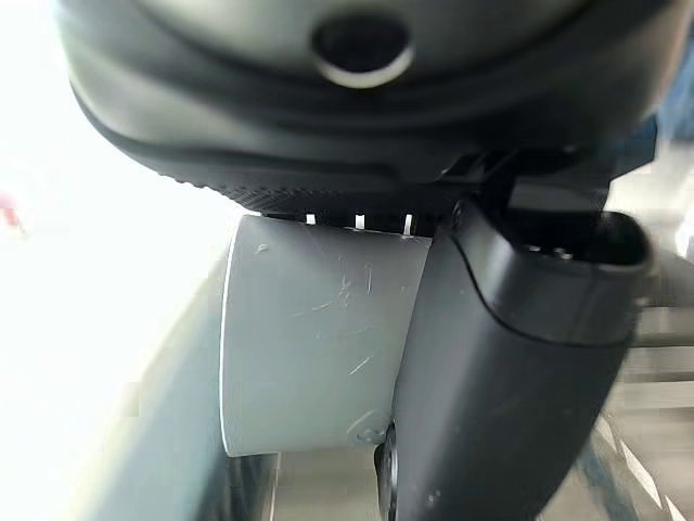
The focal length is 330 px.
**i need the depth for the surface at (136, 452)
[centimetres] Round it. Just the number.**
10

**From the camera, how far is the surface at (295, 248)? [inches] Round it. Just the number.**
3

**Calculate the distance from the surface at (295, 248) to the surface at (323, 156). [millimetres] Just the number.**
32

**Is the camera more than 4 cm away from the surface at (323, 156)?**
yes

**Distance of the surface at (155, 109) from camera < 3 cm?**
no

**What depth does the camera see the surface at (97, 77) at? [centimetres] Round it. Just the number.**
5

